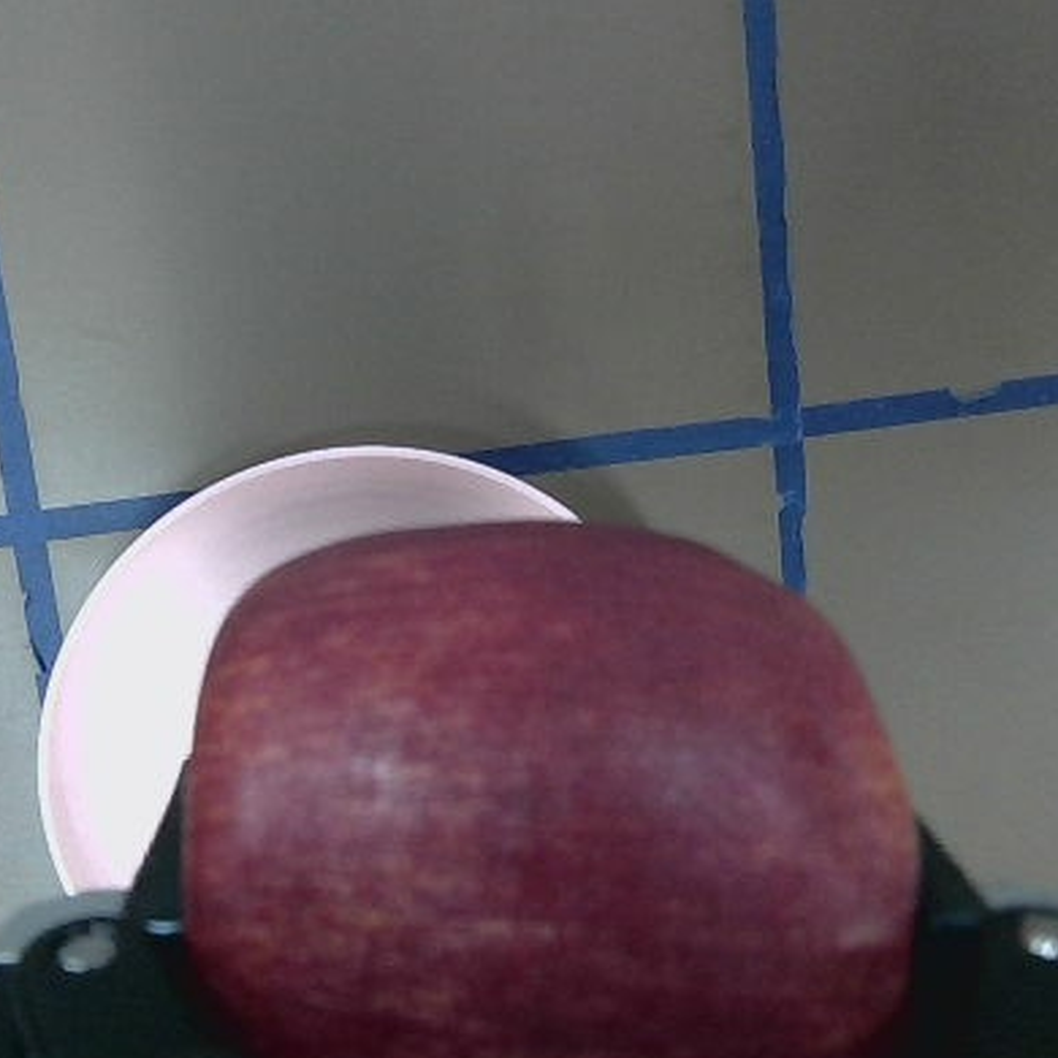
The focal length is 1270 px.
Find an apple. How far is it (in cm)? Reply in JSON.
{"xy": [552, 823], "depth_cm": 10.7}
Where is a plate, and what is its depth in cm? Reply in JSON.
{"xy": [128, 674], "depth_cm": 39.0}
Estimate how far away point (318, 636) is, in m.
0.12
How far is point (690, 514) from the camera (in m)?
0.41
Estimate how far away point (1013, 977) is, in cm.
10.3
